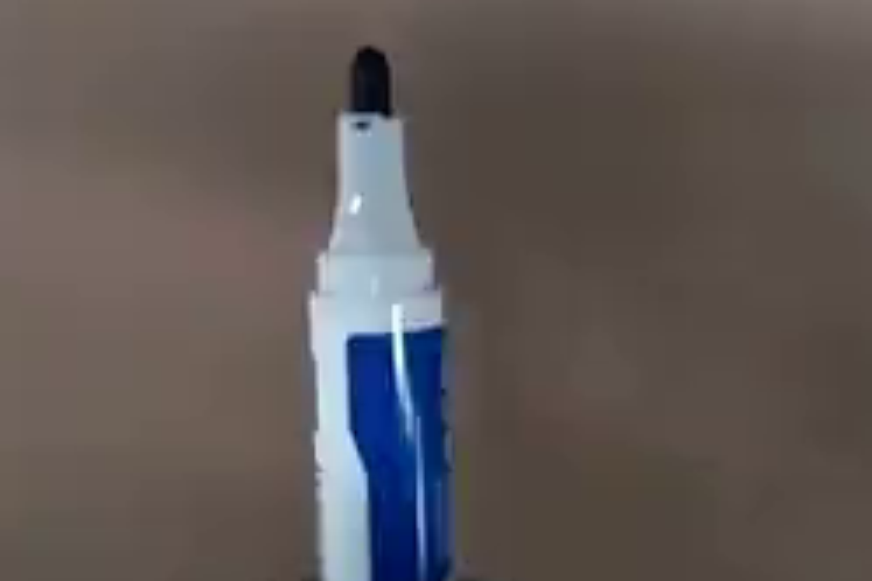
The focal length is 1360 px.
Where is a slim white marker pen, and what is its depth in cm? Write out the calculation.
Pixel: (372, 313)
Edges: (320, 529), (449, 524)
Size in the image = √((449 − 320)² + (529 − 524)²) = 129 px
Physical size ≈ 1.3 cm
Distance from the camera = focal length × physical size / size in the image = 1360 × 1.3 / 129 = 13.7 cm
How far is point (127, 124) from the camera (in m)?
0.226
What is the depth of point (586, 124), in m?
0.203
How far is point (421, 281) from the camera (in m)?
0.140
